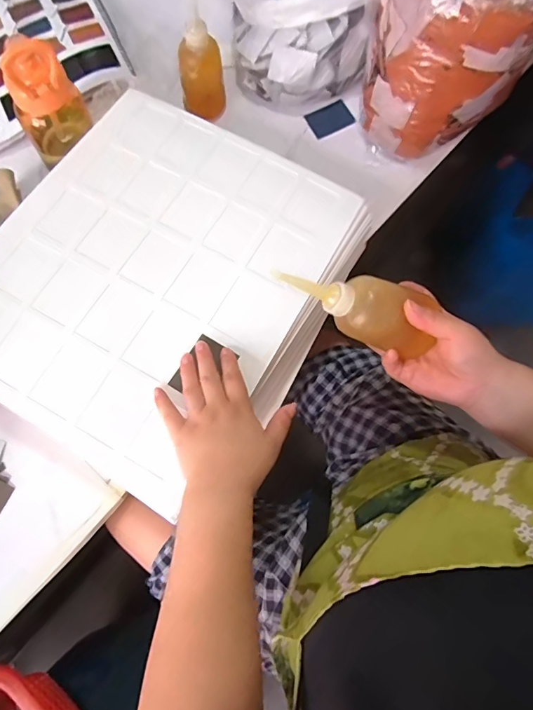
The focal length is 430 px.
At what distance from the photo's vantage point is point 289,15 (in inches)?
23.82

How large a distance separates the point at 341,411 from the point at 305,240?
253 millimetres

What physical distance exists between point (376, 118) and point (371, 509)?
0.540m

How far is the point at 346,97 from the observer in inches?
27.73

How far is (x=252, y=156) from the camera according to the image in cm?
55.4

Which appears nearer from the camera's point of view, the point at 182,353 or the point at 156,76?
the point at 182,353

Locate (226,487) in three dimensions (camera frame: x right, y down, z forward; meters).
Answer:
(-0.035, 0.114, 0.358)

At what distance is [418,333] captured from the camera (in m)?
0.412

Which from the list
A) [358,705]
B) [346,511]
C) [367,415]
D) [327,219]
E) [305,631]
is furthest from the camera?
[367,415]

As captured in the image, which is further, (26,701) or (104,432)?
(26,701)

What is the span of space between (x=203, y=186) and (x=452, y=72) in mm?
324

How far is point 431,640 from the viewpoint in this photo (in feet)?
0.698

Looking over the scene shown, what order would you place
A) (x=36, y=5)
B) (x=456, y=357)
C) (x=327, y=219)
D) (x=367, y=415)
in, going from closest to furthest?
1. (x=456, y=357)
2. (x=327, y=219)
3. (x=367, y=415)
4. (x=36, y=5)

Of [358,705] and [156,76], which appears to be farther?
[156,76]

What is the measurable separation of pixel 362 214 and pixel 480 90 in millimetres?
203

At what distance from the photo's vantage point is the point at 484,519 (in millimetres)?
260

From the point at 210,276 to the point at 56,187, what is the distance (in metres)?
0.228

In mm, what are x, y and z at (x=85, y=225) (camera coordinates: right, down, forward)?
(-213, -150, 495)

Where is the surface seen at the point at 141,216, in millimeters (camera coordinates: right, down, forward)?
(-151, -163, 509)

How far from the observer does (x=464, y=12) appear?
488 millimetres

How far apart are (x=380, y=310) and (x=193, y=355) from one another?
0.622ft

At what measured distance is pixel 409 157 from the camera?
65.5 cm

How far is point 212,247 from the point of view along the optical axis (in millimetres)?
503
